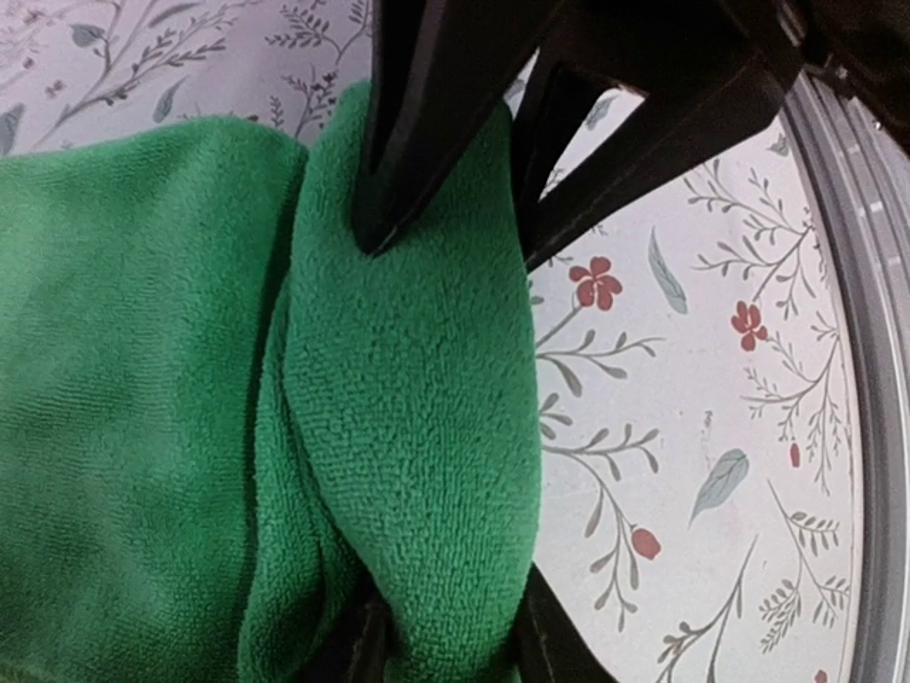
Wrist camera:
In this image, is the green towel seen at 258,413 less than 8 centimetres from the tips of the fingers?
yes
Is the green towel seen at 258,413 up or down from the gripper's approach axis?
up
